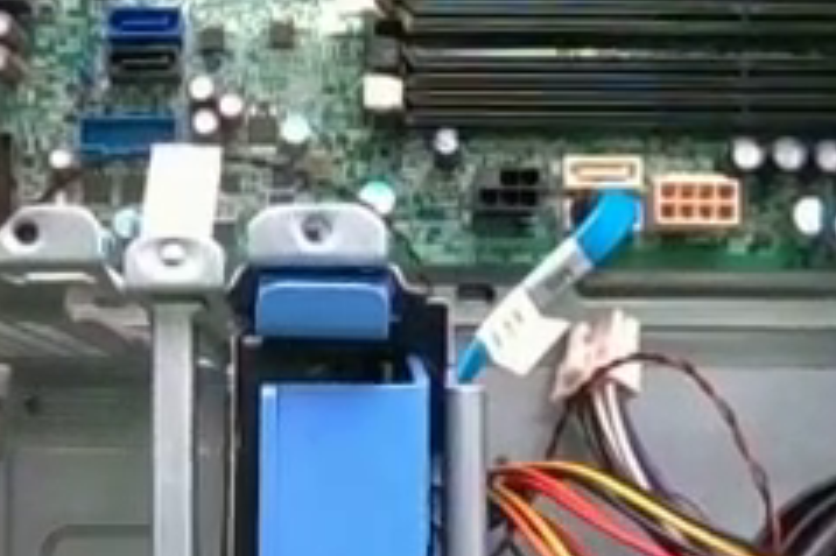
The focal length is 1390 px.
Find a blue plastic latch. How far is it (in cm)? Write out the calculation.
Location: (344, 459)
Edge pixels: (260, 487), (428, 487)
Size in pixels = 428 - 260 = 168 px
Real size ~ 2.1 cm
Depth = focal length * real size / size in pixels = 1390 * 2.1 / 168 = 17.4 cm
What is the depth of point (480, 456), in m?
0.18
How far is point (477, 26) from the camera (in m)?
0.31
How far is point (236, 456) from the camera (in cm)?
17.9
